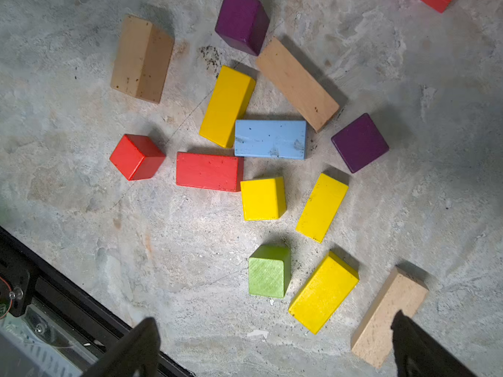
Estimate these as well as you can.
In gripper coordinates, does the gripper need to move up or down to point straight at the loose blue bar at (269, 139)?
Up

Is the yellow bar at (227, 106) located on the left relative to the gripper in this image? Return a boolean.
True

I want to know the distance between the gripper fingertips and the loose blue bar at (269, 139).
About 0.142 m

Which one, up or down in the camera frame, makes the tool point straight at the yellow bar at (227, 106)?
Up

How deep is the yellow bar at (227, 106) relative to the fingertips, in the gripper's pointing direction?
About 0.158 m

